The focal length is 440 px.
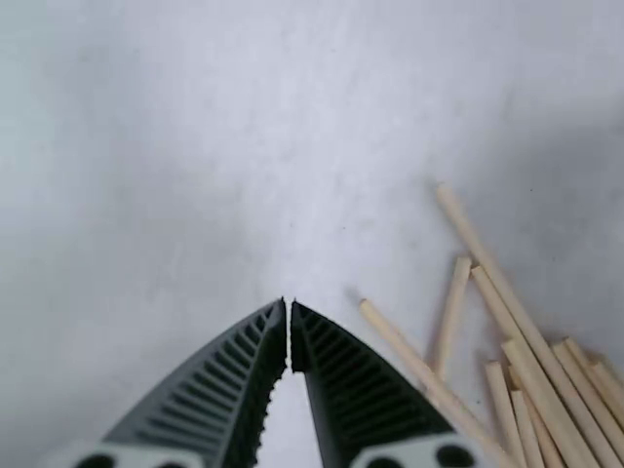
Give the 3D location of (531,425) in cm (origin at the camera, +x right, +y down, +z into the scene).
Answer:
(7.6, 6.5, 14.7)

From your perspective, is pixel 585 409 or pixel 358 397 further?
pixel 585 409

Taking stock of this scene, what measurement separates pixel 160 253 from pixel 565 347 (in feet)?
0.467

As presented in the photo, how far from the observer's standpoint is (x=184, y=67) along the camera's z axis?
6.46 inches

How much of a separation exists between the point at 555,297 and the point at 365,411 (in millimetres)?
97

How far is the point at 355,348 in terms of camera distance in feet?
0.354

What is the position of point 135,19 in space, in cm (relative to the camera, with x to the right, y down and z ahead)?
(-6.3, -7.8, 16.7)

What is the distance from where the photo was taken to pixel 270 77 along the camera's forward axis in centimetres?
16.4

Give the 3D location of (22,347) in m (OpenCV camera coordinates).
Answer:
(-0.098, 0.042, 0.157)

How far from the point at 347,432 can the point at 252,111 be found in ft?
0.381

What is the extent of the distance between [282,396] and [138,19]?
0.483 ft

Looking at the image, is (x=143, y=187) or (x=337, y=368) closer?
(x=337, y=368)

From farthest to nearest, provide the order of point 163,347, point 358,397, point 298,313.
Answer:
1. point 163,347
2. point 298,313
3. point 358,397

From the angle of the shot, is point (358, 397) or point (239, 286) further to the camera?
point (239, 286)

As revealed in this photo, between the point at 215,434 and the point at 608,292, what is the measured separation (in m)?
0.141

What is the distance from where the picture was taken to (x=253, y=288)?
0.155m

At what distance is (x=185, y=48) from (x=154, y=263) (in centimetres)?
8.0

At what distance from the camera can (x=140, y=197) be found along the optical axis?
0.160m

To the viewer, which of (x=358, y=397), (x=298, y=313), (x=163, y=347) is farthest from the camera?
(x=163, y=347)

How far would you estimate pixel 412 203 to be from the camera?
6.20 inches

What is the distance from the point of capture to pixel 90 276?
0.518ft

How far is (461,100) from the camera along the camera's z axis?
16.1 cm

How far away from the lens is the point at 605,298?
0.152m
